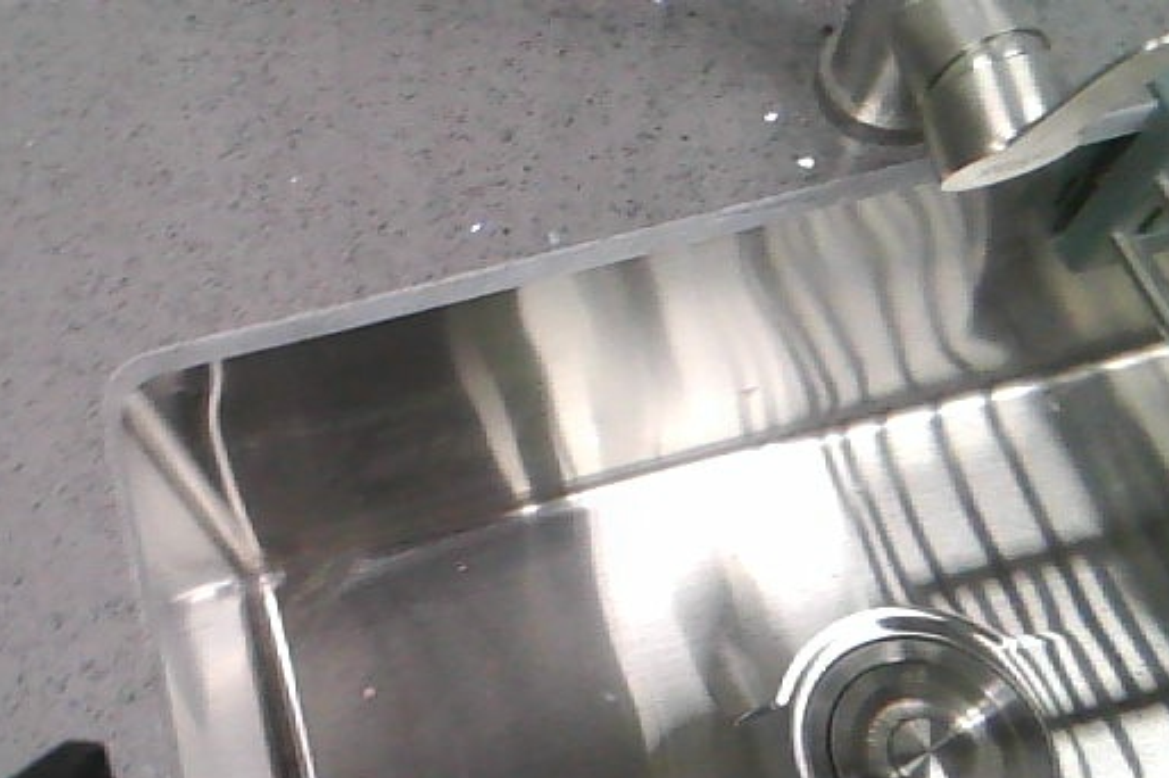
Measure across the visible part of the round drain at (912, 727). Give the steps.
Real span ≈ 11.2 cm
Opposite edges: (791, 713), (1051, 744)
Span in pixels = sqrt((1051 - 791)^2 + (744 - 713)^2) = 262 px
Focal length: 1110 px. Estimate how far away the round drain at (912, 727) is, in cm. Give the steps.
Depth = focal length * real span / span in pixels = 1110 * 11.2 / 262 = 47.5 cm
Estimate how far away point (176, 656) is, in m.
0.331
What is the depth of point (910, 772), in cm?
49.3
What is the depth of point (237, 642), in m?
0.511
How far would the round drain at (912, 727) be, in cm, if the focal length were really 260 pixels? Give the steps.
Depth = focal length * real span / span in pixels = 260 * 11.2 / 262 = 11.1 cm
